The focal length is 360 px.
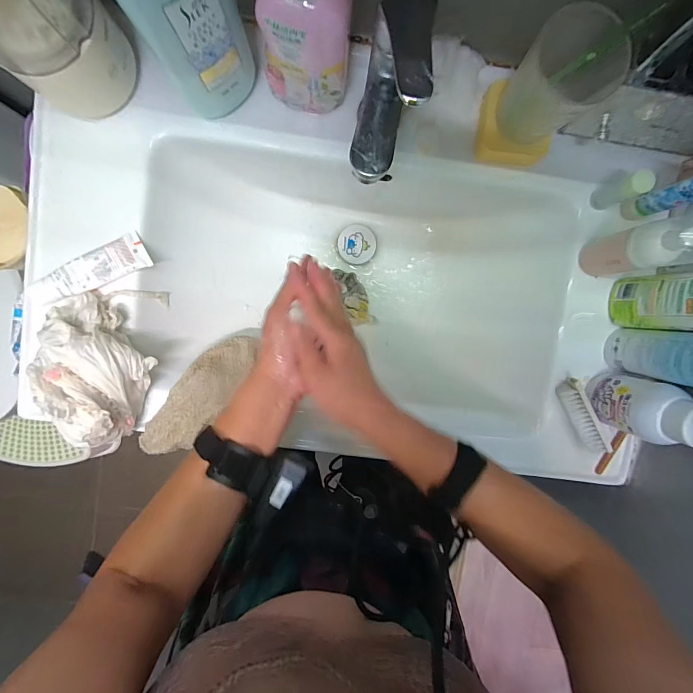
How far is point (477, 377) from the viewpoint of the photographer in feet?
1.848

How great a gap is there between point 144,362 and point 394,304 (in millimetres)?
384

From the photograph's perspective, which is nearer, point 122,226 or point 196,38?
point 196,38

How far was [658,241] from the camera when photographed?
14.27 inches

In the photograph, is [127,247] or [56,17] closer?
[56,17]

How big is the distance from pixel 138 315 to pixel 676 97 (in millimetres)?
626

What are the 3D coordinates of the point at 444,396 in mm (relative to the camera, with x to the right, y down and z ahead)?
(159, 82, 590)

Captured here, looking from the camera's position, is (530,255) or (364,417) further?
(530,255)

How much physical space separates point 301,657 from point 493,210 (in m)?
0.570

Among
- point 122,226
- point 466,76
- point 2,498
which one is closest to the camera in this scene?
point 466,76

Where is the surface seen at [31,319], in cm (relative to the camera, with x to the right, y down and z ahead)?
(-38.4, -3.3, 43.7)

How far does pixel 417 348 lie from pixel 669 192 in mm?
362

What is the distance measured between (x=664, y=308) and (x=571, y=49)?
0.930 feet

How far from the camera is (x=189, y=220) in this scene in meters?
0.493

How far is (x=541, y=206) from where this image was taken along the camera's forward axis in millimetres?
499

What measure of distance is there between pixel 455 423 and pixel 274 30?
1.740ft

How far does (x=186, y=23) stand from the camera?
0.289m

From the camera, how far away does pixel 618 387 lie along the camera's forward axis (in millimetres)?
436

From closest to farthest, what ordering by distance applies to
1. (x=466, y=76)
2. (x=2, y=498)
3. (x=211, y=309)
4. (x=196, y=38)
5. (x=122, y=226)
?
(x=196, y=38) → (x=466, y=76) → (x=122, y=226) → (x=211, y=309) → (x=2, y=498)

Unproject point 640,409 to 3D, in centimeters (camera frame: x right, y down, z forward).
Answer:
(32.9, 7.0, 40.7)

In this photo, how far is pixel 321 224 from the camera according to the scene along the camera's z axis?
1.969 ft

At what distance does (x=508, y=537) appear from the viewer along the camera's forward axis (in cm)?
29.6

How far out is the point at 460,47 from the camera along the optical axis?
40.1 centimetres
